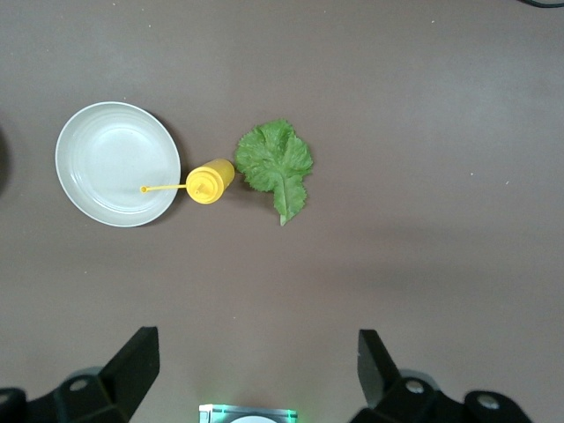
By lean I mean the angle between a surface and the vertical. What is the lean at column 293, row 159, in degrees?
82°
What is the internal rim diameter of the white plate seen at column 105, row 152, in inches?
7 in
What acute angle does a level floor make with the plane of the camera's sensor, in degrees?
13°
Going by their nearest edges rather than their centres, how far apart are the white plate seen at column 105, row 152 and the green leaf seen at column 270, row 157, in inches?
3 in
